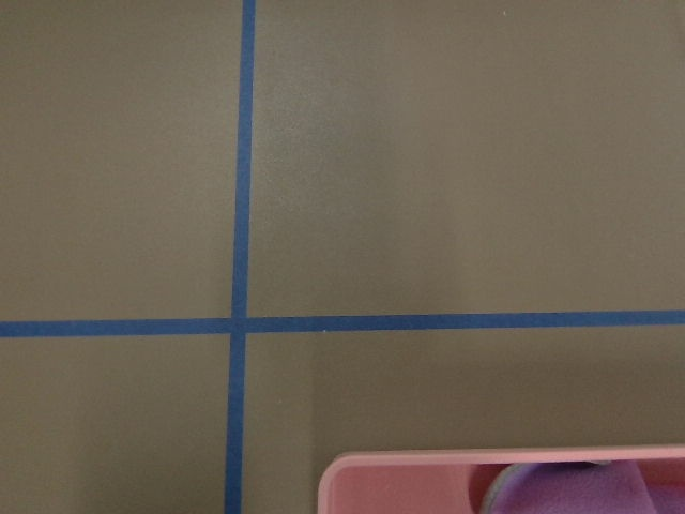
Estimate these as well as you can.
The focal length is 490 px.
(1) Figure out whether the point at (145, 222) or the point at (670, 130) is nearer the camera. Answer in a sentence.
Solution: Of the point at (670, 130) and the point at (145, 222), the lower depth value goes to the point at (145, 222).
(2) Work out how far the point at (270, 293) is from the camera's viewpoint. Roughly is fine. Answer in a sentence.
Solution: The point at (270, 293) lies at roughly 34 cm from the camera.
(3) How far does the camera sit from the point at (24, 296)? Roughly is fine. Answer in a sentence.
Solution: The camera depth at the point at (24, 296) is 32 cm.
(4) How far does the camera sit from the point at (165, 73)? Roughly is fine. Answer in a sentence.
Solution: Along the camera's viewing axis, the point at (165, 73) is 37 cm out.
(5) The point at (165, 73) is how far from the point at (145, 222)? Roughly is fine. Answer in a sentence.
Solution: The distance of the point at (145, 222) from the point at (165, 73) is about 12 cm.
